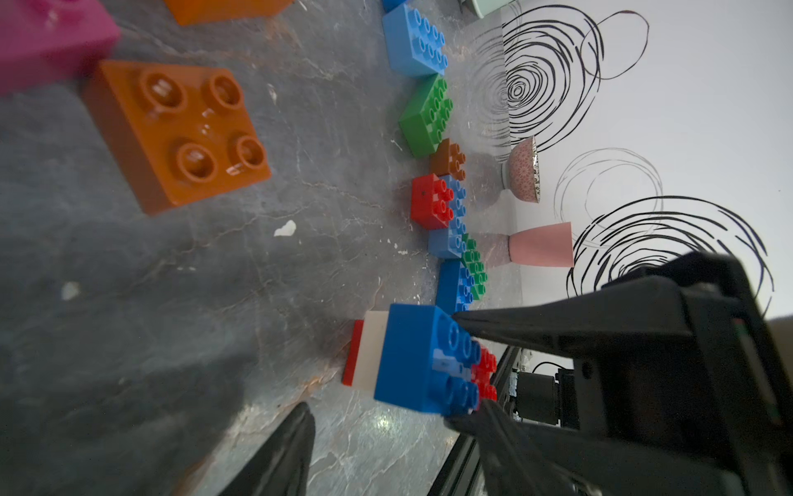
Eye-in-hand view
how far to strafe and how far to raise or lower to aim at the orange brick at (169, 114)
No need to be exact. Reply in plain English.

Move 5 cm to the left and 9 cm up.

Given the gripper's current pointing direction, how far ahead of the fingertips is the orange brick at (169, 114)? No need to be exact. Reply in plain English.

1 cm forward.

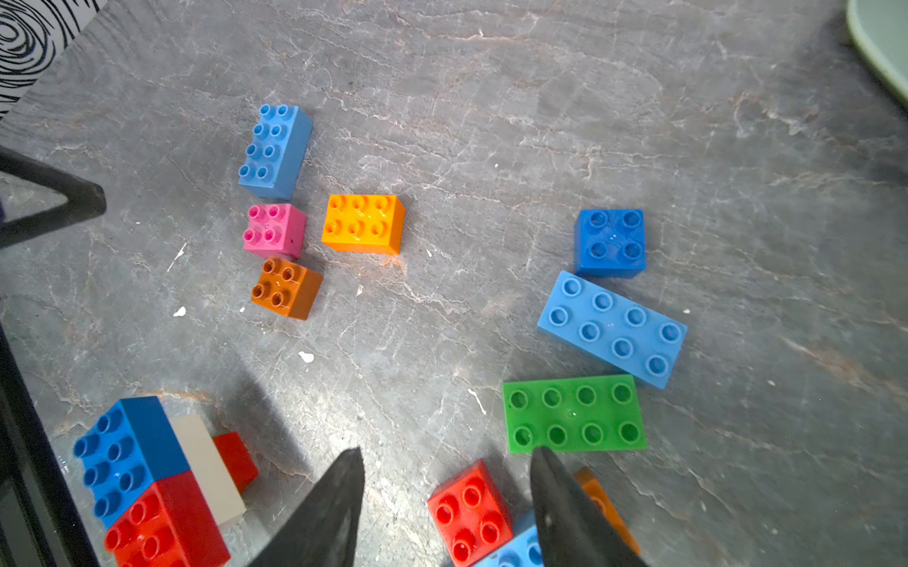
how far to strafe and how far to raise or lower to aim at the pink brick at (272, 237)
No need to be exact. Reply in plain English.

Move 12 cm to the left and 2 cm up.

Given the gripper's current pointing direction, how far ahead of the fingertips is the pink brick at (272, 237)? No need to be exact. Reply in plain English.

14 cm forward.

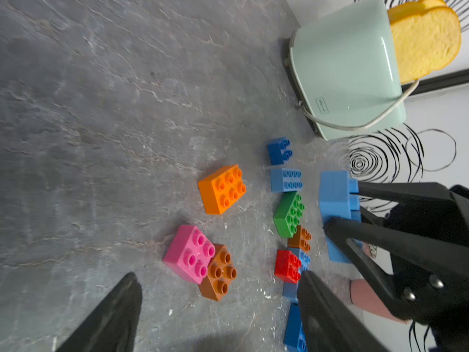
Given the gripper's current pointing direction, how far ahead of the fingertips is the pink brick at (190, 252)? No need to be exact. Reply in plain English.

7 cm forward.

